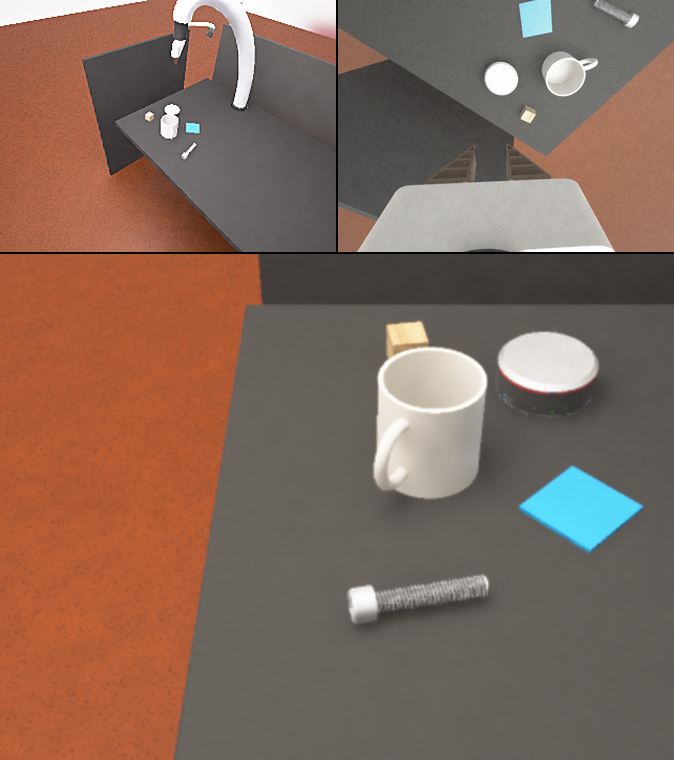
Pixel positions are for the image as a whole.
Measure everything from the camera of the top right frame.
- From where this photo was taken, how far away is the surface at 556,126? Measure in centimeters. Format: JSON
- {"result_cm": 53.9}
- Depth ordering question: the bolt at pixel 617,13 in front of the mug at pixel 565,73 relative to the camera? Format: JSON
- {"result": true}
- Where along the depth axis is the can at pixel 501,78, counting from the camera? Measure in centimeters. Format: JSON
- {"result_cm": 43.9}
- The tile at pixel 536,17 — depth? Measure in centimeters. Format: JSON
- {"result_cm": 39.6}
